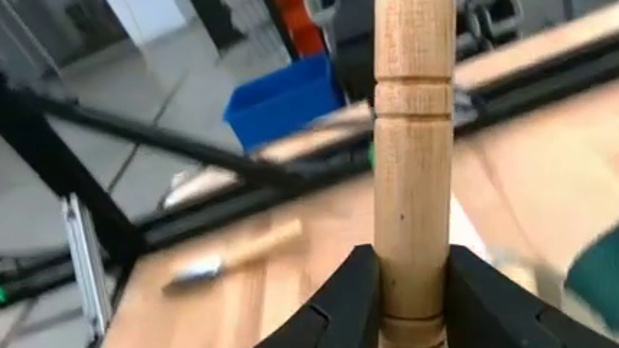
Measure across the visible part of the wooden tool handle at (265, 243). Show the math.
Physical span ≈ 9.1 cm
Opposite edges: (224, 263), (302, 226)
Span in the image = √((302 - 224)² + (263 - 226)²) = 86 px
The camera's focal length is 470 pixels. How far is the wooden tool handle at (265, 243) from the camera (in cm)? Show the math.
Distance = focal length · physical span / span in the image = 470 · 9.1 / 86 = 49.7 cm
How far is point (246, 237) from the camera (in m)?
0.519
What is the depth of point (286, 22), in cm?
240.5
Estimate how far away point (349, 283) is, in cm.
8.3
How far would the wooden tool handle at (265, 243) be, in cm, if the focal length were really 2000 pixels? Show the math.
Distance = focal length · physical span / span in the image = 2000 · 9.1 / 86 = 211.6 cm
